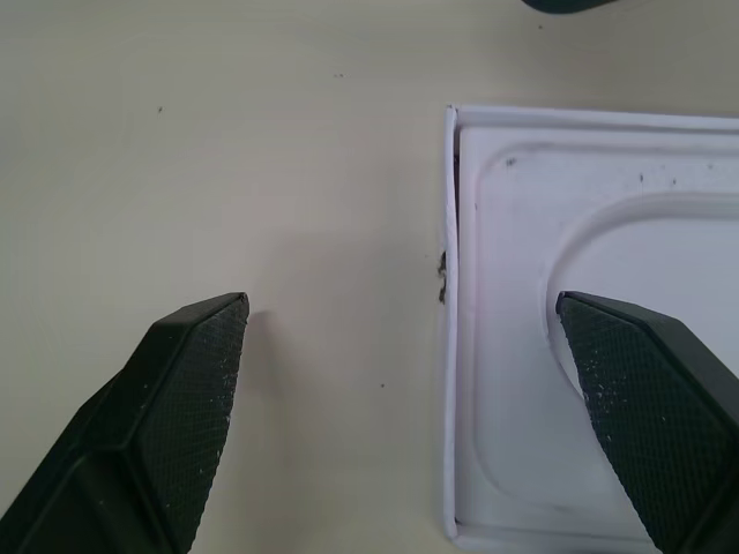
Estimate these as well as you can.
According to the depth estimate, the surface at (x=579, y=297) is 9 cm from the camera.
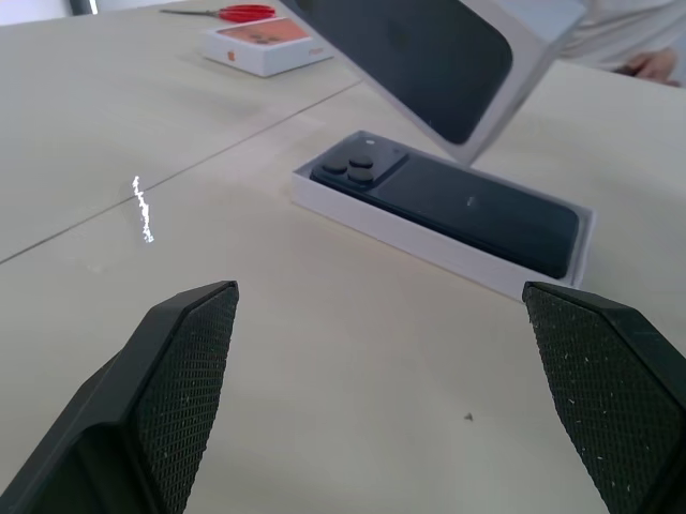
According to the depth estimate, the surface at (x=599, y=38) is 96 cm from the camera.
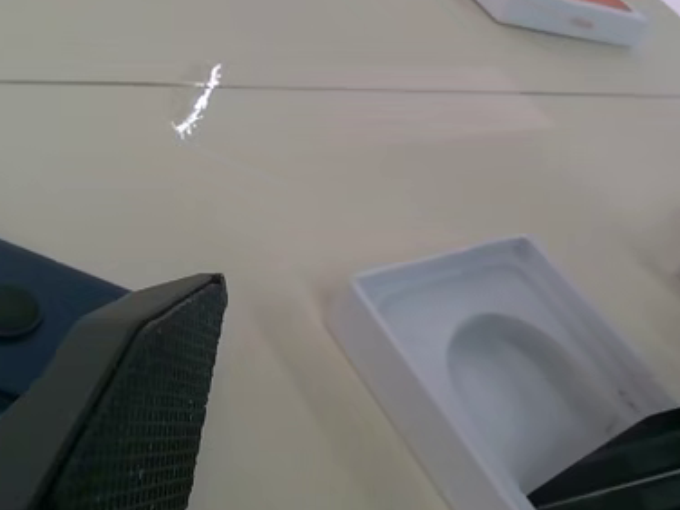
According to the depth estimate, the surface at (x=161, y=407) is 8 cm from the camera.
